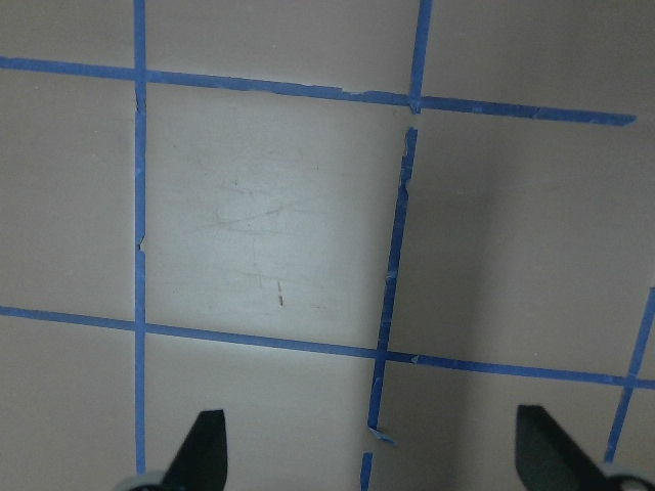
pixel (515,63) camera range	39.3 cm
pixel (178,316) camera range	46.8 cm
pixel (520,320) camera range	44.9 cm
